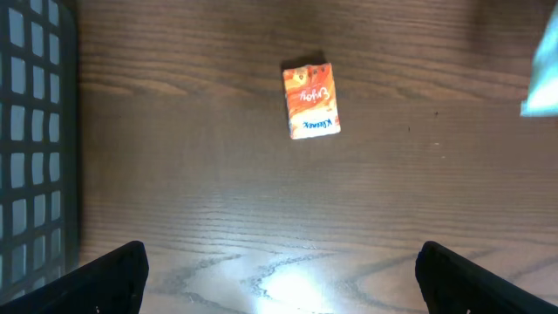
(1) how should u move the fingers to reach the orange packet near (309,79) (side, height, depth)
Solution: Right by 29 mm; up by 15 mm; forward by 229 mm
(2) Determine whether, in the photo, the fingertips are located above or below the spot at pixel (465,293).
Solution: Above
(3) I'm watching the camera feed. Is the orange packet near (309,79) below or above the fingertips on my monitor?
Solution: Above
